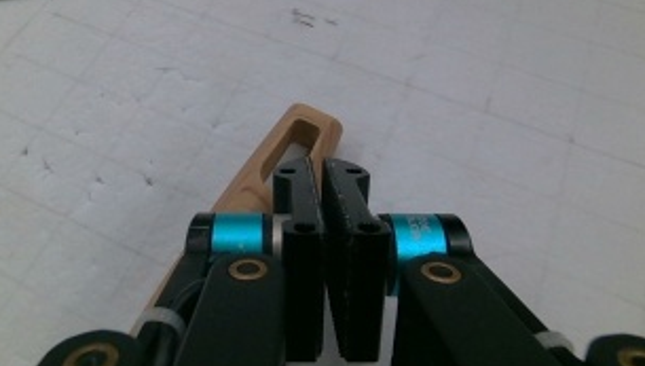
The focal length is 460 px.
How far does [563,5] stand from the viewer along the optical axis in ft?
0.530

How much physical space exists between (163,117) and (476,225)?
3.67 inches

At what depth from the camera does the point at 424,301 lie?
6.4 centimetres

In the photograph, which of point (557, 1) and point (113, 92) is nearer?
point (113, 92)

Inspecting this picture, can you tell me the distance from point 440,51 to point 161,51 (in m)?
0.090

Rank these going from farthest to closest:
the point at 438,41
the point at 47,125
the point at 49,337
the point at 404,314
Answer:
1. the point at 438,41
2. the point at 47,125
3. the point at 49,337
4. the point at 404,314

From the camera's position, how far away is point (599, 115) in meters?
0.143

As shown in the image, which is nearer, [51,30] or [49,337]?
[49,337]

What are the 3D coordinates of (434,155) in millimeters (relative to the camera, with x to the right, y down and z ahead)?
(31, -8, 134)

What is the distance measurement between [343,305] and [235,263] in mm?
22

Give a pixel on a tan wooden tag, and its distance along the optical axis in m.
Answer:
(305, 132), 0.117 m

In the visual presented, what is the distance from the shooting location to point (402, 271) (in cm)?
7.1

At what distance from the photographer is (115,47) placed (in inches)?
5.63

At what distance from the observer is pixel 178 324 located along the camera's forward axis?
0.062 metres

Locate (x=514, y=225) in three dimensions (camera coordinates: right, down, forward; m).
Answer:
(0.050, 0.011, 0.127)

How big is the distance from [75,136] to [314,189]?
0.083 meters

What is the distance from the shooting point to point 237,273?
0.066 m

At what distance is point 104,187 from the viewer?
123 mm
